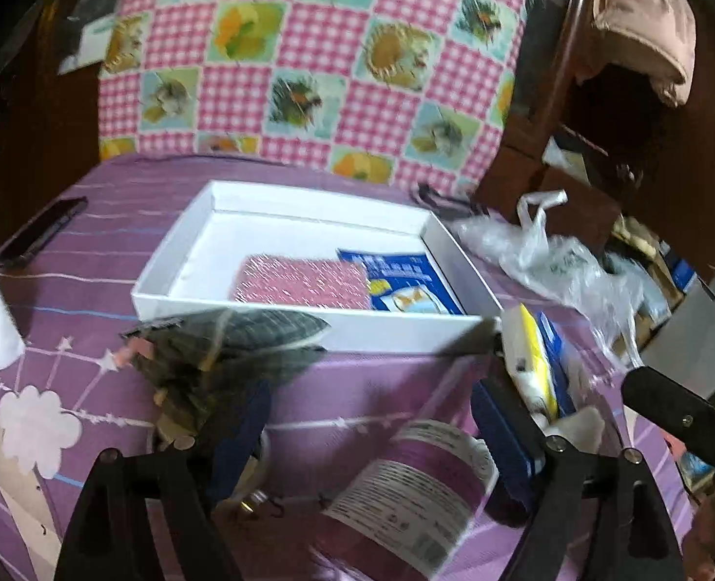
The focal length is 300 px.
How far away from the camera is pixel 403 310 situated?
24.7cm

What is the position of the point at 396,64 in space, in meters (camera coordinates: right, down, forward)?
(0.058, -0.365, 0.378)

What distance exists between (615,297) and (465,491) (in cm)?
28.0

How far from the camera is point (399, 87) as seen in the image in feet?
1.337

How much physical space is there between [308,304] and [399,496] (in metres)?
0.143

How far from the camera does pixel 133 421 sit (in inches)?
4.86

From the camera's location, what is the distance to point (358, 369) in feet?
0.642

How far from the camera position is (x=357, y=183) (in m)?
0.496

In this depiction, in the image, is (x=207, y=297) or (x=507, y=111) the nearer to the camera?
(x=207, y=297)

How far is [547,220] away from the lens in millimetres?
603

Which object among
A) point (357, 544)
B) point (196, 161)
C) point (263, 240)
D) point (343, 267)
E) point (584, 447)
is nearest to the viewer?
point (357, 544)

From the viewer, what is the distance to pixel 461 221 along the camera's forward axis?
14.98 inches

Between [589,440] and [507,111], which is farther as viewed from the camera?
[507,111]

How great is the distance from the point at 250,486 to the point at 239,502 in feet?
0.035

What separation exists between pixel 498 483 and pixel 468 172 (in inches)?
21.36

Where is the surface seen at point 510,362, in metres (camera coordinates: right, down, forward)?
(0.080, 0.038, 0.140)

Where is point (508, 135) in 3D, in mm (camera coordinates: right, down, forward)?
(296, -313, 484)

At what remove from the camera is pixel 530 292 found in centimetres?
33.9

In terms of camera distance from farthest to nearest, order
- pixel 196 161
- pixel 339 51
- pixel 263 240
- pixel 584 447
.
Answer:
pixel 196 161
pixel 339 51
pixel 263 240
pixel 584 447

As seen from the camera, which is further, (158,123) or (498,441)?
(158,123)

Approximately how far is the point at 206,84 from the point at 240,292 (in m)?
0.417

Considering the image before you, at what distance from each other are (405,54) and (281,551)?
57.8 centimetres

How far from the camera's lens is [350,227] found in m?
0.352
